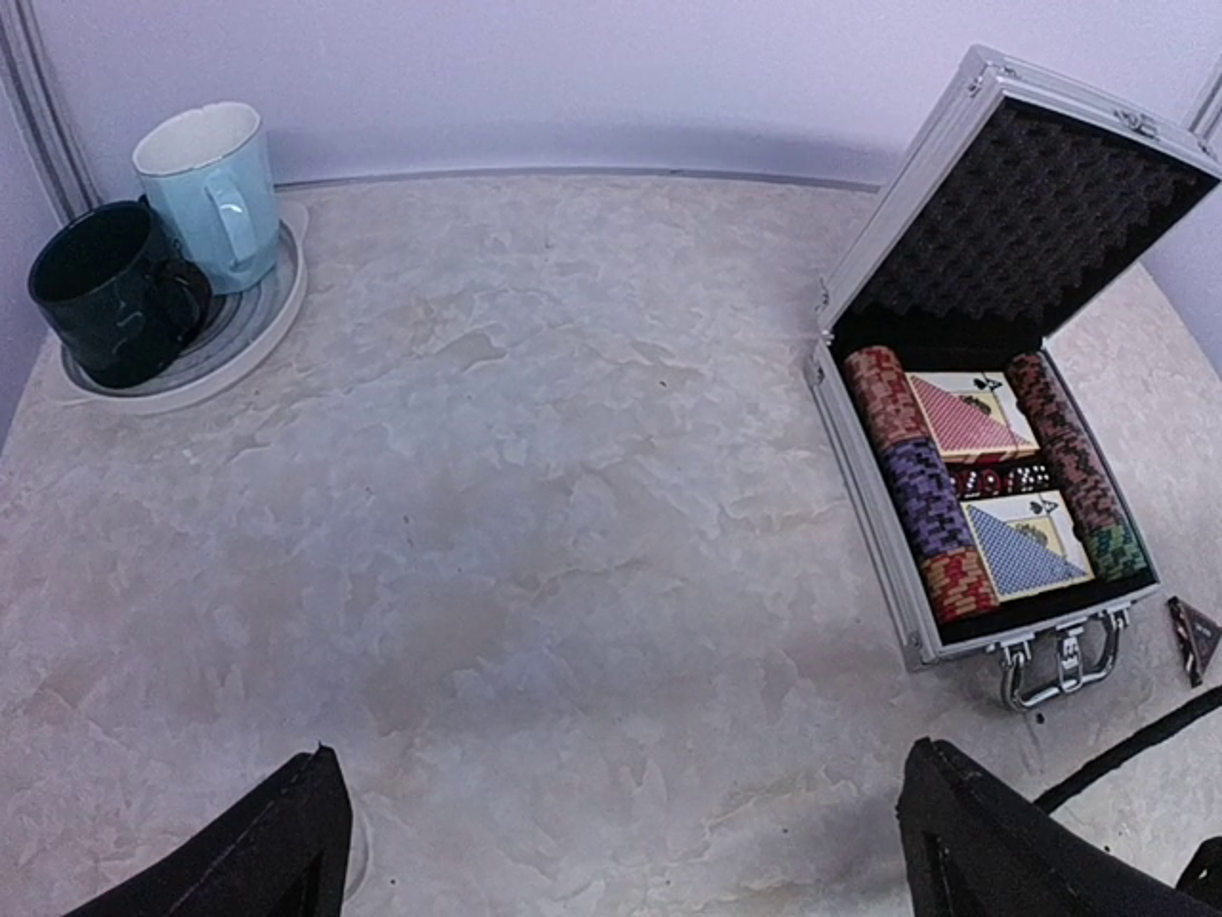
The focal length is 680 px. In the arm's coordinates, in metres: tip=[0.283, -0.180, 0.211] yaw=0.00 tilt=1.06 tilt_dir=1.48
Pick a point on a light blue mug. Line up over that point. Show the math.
Light blue mug: pixel (201, 214)
Spot straight below the gripper: (548, 838)
Error right in the picture ≈ -0.218 m
Error up in the picture ≈ 0.285 m
Picture right, in the arm's axes = (cos(yaw), sin(yaw)) = (cos(0.00), sin(0.00)) = (1.000, 0.000)
Picture up, in the arm's axes = (-sin(yaw), cos(yaw)) = (0.000, 1.000)
Move = error right × picture right + error up × picture up = -0.218 × (1.000, 0.000) + 0.285 × (0.000, 1.000) = (-0.218, 0.285) m
New position = tip + move = (0.283, -0.180) + (-0.218, 0.285) = (0.065, 0.105) m
Distance to move = √((-0.218)² + 0.285²) = 0.359 m
Lined up before the move (within 0.02 m)? 0.359 ≥ 0.02, so no
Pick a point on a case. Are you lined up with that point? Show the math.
Case: pixel (1037, 182)
Spot straight below the gripper: (548, 838)
Error right in the picture ≈ 0.232 m
Error up in the picture ≈ 0.271 m
Picture right, in the arm's axes = (cos(yaw), sin(yaw)) = (cos(0.00), sin(0.00)) = (1.000, 0.000)
Picture up, in the arm's axes = (-sin(yaw), cos(yaw)) = (0.000, 1.000)
Move = error right × picture right + error up × picture up = 0.232 × (1.000, 0.000) + 0.271 × (0.000, 1.000) = (0.232, 0.271) m
New position = tip + move = (0.283, -0.180) + (0.232, 0.271) = (0.515, 0.091) m
Distance to move = √(0.232² + 0.271²) = 0.357 m
Lined up (within 0.02 m)? 0.357 ≥ 0.02, so no
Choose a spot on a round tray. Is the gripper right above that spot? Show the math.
Round tray: pixel (252, 319)
Spot straight below the gripper: (548, 838)
Error right in the picture ≈ -0.204 m
Error up in the picture ≈ 0.282 m
Picture right, in the arm's axes = (cos(yaw), sin(yaw)) = (cos(0.00), sin(0.00)) = (1.000, 0.000)
Picture up, in the arm's axes = (-sin(yaw), cos(yaw)) = (0.000, 1.000)
Move = error right × picture right + error up × picture up = -0.204 × (1.000, 0.000) + 0.282 × (0.000, 1.000) = (-0.204, 0.282) m
New position = tip + move = (0.283, -0.180) + (-0.204, 0.282) = (0.079, 0.102) m
Distance to move = √((-0.204)² + 0.282²) = 0.348 m
Lined up (within 0.02 m)? 0.348 ≥ 0.02, so no
